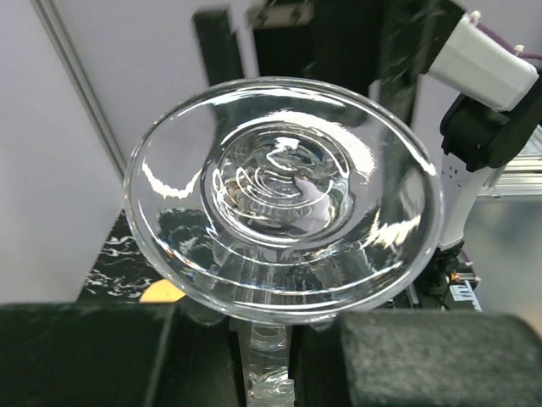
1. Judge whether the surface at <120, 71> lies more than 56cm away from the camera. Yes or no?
Yes.
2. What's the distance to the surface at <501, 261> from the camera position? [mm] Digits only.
747
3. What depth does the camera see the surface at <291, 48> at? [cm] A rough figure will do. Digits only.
20
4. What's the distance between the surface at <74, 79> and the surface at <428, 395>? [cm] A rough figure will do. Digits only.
90
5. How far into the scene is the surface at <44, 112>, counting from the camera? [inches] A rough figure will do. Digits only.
26
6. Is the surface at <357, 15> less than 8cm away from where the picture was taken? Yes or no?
No.
